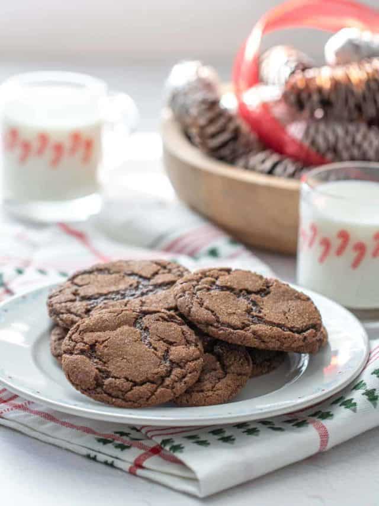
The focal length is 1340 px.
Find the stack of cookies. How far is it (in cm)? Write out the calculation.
Position in the image: (175, 331)
Opposite edges: (52, 334), (322, 327)
Size in pixels = sqrt((322 - 52)^2 + (334 - 327)^2) = 270 px
Real size ≈ 14.6 cm
Depth = focal length * real size / size in pixels = 1340 * 14.6 / 270 = 72.5 cm
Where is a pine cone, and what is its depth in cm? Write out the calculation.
Position in the image: (209, 117)
Opposite edges: (174, 67), (238, 155)
Size in pixels = sqrt((238 - 174)^2 + (155 - 67)^2) = 109 px
Real size ≈ 7.7 cm
Depth = focal length * real size / size in pixels = 1340 * 7.7 / 109 = 94.7 cm
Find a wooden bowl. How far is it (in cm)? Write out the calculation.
Position in the image: (233, 193)
Opposite edges: (163, 145), (296, 237)
Size in pixels = sqrt((296 - 163)^2 + (237 - 145)^2) = 162 px
Real size ≈ 11.4 cm
Depth = focal length * real size / size in pixels = 1340 * 11.4 / 162 = 94.3 cm
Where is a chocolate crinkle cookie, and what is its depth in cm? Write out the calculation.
Position in the image: (250, 309)
Opposite edges: (175, 287), (321, 333)
Size in pixels = sqrt((321 - 175)^2 + (333 - 287)^2) = 153 px
Real size ≈ 8.4 cm
Depth = focal length * real size / size in pixels = 1340 * 8.4 / 153 = 73.6 cm
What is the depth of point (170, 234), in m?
0.968
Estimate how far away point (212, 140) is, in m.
0.950
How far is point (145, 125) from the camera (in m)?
1.215
